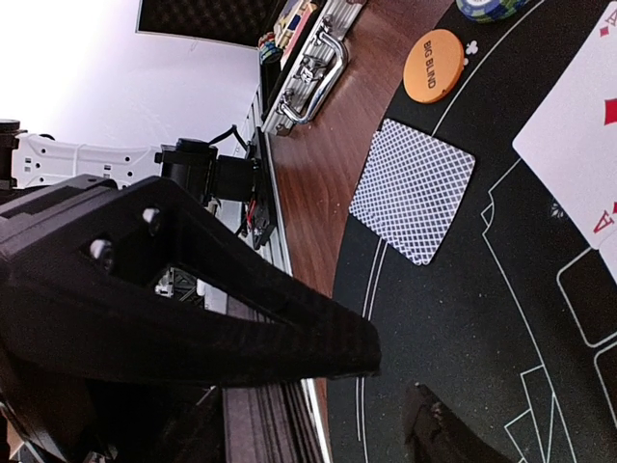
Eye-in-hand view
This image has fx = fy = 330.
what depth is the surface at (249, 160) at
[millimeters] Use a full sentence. The range from the camera to the surface at (249, 160) is 443 mm.
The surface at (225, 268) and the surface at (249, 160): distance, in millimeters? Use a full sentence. The Euclidean distance from the surface at (225, 268) to the surface at (249, 160) measures 382 mm.
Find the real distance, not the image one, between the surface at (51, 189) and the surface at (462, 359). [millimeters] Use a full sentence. The distance separating the surface at (51, 189) and the surface at (462, 359) is roughly 175 mm.
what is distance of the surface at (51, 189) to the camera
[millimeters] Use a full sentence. Looking through the camera, the surface at (51, 189) is about 70 mm away.
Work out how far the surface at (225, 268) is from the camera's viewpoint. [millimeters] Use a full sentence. The image puts the surface at (225, 268) at a depth of 82 mm.
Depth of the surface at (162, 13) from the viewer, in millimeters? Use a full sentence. The surface at (162, 13) lies at roughly 379 mm from the camera.
